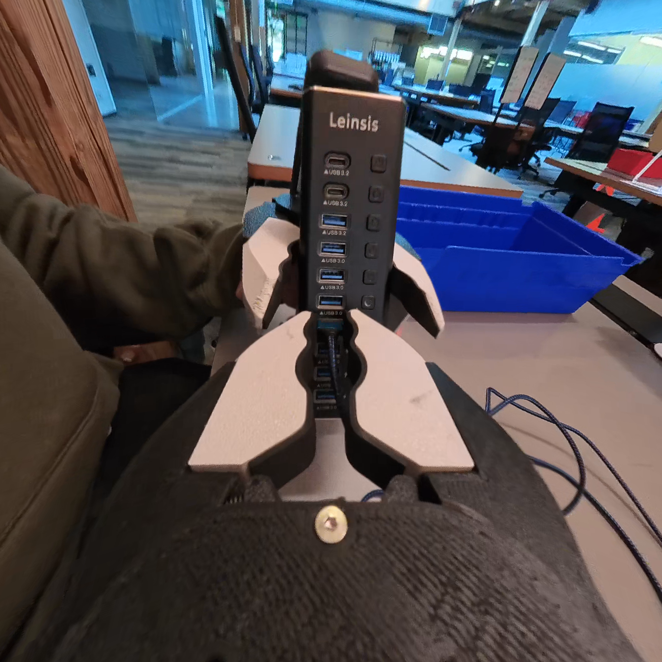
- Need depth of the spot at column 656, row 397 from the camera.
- Roughly 324 mm.
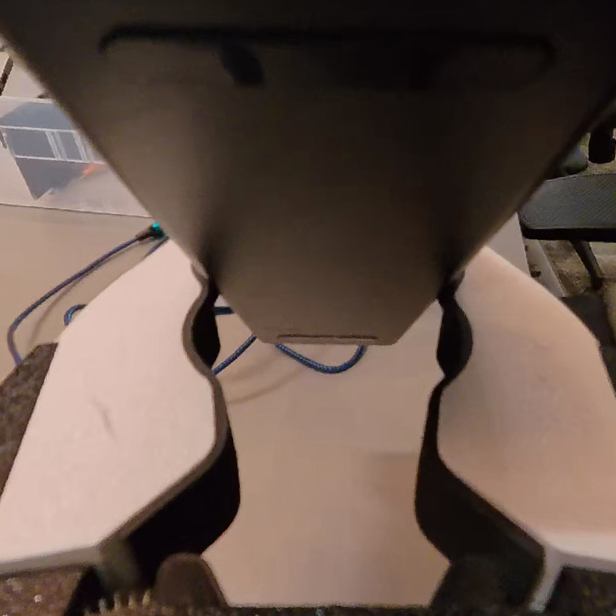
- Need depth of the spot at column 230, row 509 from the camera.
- Roughly 81 mm.
